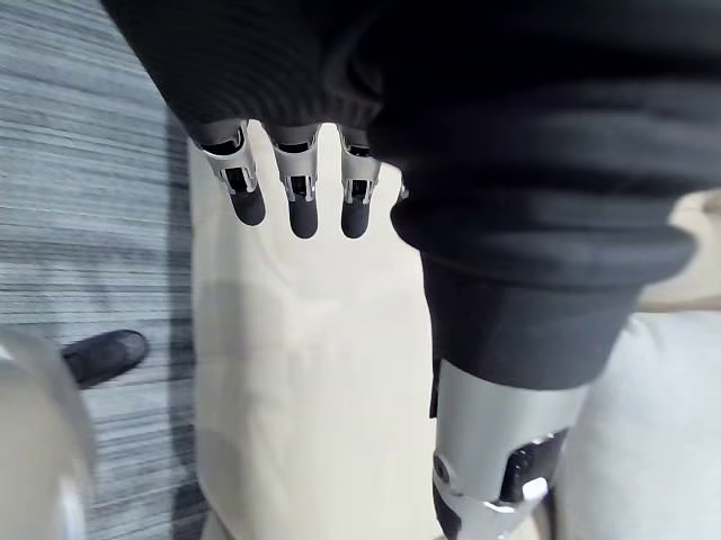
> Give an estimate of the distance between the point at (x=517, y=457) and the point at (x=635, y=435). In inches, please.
That's roughly 18.4 inches.
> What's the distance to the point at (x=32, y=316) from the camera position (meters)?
The camera is 0.466 meters from the point at (x=32, y=316).
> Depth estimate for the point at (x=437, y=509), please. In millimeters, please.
That's 90 millimeters.
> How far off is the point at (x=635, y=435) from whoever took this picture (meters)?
Looks like 0.408 meters.
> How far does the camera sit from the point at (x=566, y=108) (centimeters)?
About 4.6 centimeters.
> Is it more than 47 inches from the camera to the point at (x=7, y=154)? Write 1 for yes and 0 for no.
0
